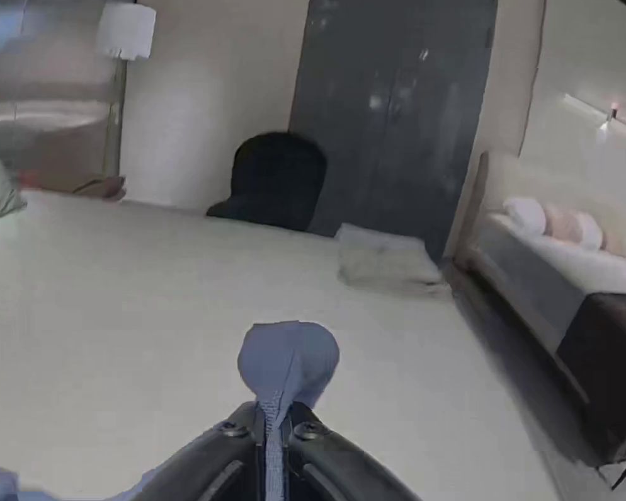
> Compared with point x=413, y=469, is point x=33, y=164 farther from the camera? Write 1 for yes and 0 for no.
1
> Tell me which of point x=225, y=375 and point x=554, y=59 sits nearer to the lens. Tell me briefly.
Comparing point x=225, y=375 with point x=554, y=59, the nearer to the camera is point x=225, y=375.
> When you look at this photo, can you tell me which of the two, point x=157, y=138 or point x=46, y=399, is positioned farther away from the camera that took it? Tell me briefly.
Comparing point x=157, y=138 with point x=46, y=399, the object at greater depth is point x=157, y=138.
